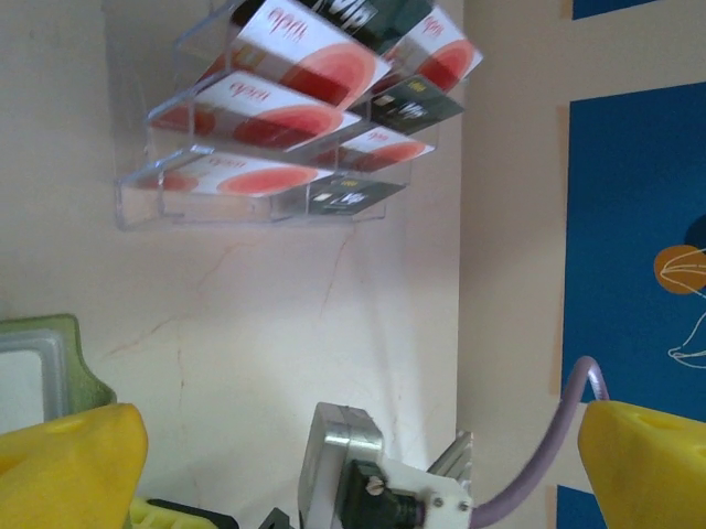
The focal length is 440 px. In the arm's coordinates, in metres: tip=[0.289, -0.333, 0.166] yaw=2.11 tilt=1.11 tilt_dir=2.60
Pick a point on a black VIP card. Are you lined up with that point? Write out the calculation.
Black VIP card: at (413, 105)
Spot straight below the gripper: (63, 362)
Gap right in the picture ~ 0.171 m
Gap up in the picture ~ 0.132 m
Picture right, in the arm's axes = (cos(yaw), sin(yaw)) = (cos(2.11), sin(2.11)) = (-0.513, 0.858)
Picture up, in the arm's axes = (-sin(yaw), cos(yaw)) = (-0.858, -0.513)
Move = gap right * picture right + gap up * picture up = 0.171 * (-0.513, 0.858) + 0.132 * (-0.858, -0.513) = (-0.201, 0.079) m
Goal = tip + move = (0.289, -0.333) + (-0.201, 0.079) = (0.088, -0.254) m
Distance to move = sqrt((-0.201)**2 + 0.079**2) = 0.216 m
Lined up (within 0.02 m)? 0.216 >= 0.02, so no
